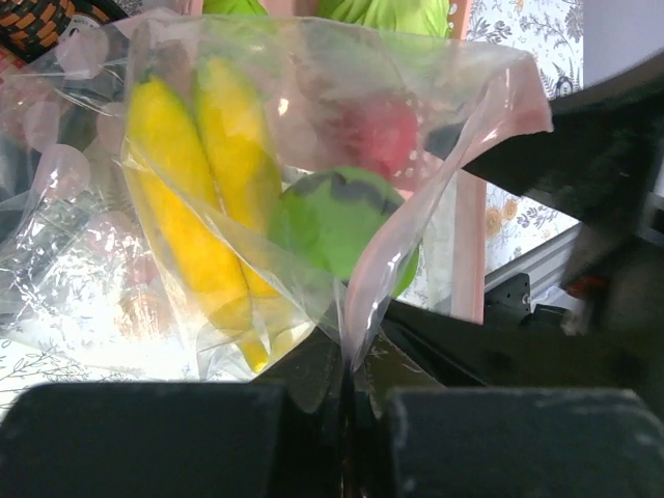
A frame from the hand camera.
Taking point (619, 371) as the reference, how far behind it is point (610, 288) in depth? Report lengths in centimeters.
5.9
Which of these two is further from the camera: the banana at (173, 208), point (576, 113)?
banana at (173, 208)
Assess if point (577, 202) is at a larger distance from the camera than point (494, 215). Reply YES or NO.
NO
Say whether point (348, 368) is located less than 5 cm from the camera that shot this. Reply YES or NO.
NO
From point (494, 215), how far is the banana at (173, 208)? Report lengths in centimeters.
44.6
